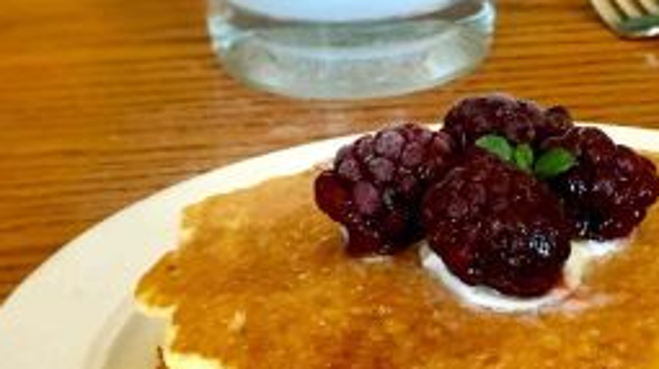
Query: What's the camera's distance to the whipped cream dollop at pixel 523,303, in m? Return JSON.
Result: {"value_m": 0.413}
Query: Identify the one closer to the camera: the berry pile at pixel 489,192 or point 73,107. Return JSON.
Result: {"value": "berry pile at pixel 489,192"}
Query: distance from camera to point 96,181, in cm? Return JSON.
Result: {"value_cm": 54.8}
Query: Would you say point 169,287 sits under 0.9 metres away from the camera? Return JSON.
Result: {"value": true}
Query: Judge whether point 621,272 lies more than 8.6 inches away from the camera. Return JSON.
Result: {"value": true}
